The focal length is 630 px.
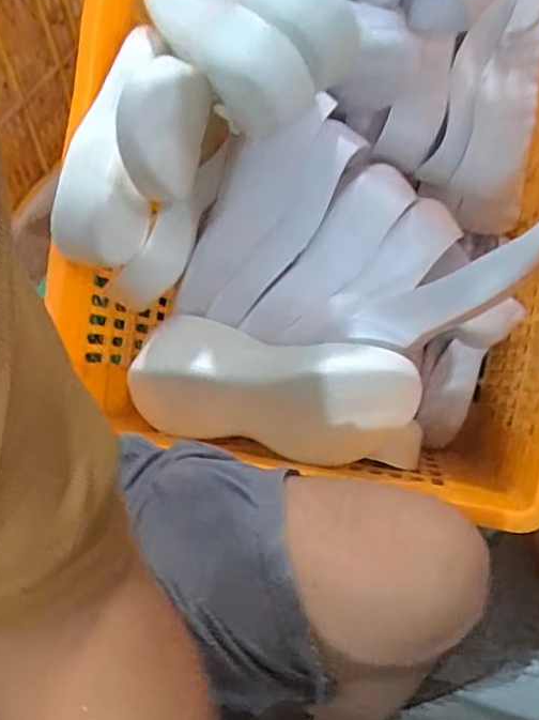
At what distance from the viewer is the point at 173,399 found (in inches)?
23.60

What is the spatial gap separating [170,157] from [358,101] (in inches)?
8.99

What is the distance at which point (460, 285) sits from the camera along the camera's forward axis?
0.555 m

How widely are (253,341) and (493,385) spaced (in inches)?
16.26

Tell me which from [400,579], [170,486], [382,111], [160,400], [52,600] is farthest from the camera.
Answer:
[382,111]

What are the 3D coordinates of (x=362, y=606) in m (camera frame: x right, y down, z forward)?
(0.051, 0.135, 0.339)

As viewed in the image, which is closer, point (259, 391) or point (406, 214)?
point (259, 391)

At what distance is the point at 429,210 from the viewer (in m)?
0.668

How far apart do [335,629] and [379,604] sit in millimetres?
29

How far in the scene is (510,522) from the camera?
50.1cm

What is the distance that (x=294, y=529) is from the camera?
356 millimetres

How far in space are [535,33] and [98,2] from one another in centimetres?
46.6

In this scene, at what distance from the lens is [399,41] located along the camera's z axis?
2.087ft

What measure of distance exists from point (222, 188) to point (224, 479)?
36.4cm

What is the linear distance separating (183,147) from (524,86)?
373 mm

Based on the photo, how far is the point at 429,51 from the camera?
64.6cm

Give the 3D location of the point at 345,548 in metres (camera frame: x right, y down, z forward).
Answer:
(0.042, 0.104, 0.344)

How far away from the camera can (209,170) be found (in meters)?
0.648

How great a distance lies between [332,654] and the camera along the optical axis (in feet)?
1.158

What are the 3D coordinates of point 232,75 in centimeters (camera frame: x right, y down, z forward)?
(-2.9, -22.2, 50.2)

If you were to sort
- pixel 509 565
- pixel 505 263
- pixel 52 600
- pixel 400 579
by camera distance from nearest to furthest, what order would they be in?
1. pixel 52 600
2. pixel 400 579
3. pixel 505 263
4. pixel 509 565

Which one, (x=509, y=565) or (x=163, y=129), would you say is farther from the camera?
(x=509, y=565)

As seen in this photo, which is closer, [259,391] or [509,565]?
[259,391]
